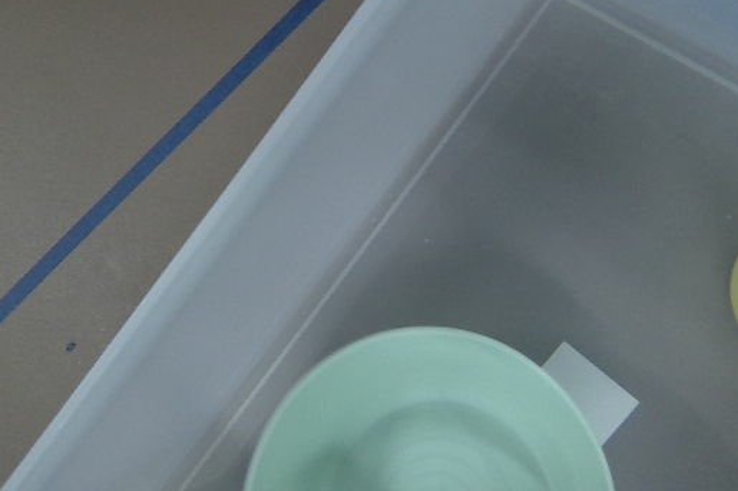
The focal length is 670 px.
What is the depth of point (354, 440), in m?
0.237
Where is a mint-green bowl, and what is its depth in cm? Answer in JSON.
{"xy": [422, 431], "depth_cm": 23.8}
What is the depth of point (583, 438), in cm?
20.8
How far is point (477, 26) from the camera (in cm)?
27.3
